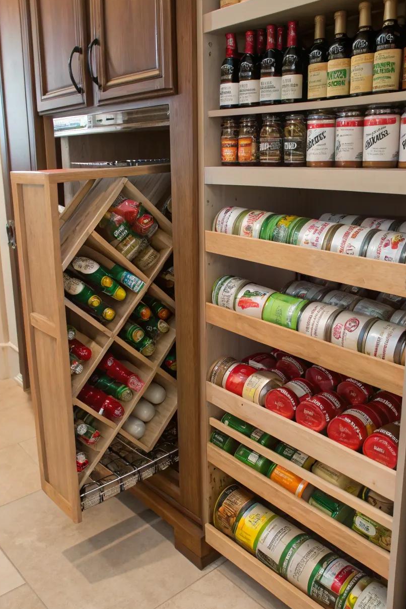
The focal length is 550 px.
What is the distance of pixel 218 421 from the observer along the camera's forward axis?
1.63 metres

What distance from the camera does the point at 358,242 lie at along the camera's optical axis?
45.6 inches

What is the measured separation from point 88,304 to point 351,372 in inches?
30.1

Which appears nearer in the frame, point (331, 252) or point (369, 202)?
point (331, 252)

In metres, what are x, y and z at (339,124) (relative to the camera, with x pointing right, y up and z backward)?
(0.29, 0.39, -1.17)

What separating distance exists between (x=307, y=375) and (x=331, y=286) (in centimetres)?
26

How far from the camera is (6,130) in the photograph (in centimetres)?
246

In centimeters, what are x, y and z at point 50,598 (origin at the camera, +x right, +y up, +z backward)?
(-45, -87, -164)

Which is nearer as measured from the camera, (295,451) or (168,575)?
(295,451)

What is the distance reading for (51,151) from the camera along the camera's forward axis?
7.42ft

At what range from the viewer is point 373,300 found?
52.2 inches

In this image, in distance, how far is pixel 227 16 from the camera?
132 cm

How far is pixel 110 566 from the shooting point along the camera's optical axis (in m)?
1.77

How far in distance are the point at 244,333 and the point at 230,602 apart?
810 mm

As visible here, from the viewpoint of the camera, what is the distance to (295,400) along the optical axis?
1.41 m

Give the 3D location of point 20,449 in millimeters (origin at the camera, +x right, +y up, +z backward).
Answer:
(-812, -647, -2469)

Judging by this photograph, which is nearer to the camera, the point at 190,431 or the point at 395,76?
the point at 395,76

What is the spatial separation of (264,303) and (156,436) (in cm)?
65

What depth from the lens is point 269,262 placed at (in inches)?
53.0

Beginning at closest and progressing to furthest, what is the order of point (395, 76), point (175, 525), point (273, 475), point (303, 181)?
point (395, 76)
point (303, 181)
point (273, 475)
point (175, 525)

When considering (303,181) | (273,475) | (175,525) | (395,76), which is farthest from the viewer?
(175,525)

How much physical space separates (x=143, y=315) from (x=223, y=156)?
1.79 ft

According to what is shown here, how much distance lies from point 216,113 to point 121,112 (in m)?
0.43
